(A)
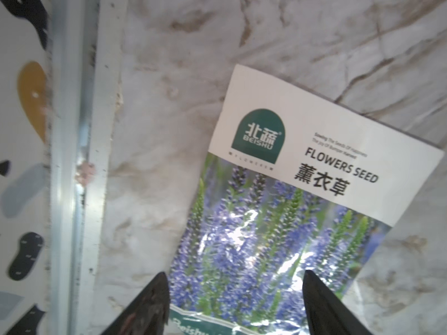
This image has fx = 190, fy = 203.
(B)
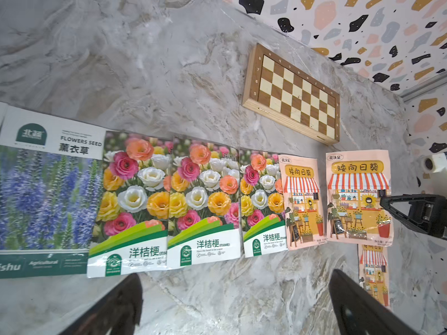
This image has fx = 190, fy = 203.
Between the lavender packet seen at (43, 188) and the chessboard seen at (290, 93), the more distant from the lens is the chessboard.
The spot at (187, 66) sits 33.8 cm from the camera.
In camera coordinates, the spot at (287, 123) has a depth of 38.6 cm.
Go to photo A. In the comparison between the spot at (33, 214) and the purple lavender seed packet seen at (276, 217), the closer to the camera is the purple lavender seed packet seen at (276, 217).
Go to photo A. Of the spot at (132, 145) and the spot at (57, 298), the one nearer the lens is the spot at (132, 145).
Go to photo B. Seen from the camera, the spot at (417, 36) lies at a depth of 47.1 cm.
